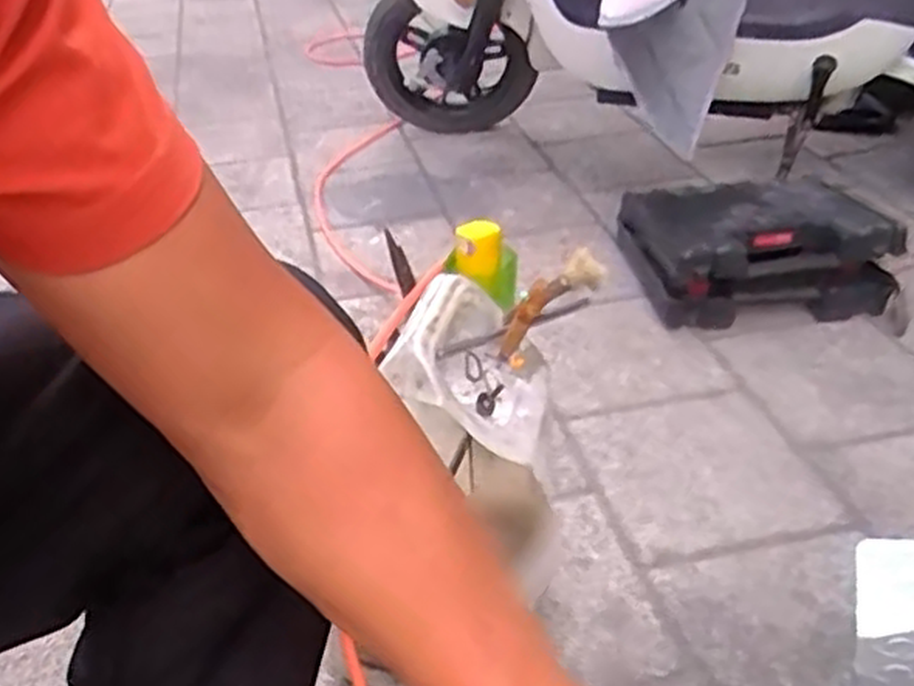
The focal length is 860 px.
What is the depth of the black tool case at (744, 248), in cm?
132.1
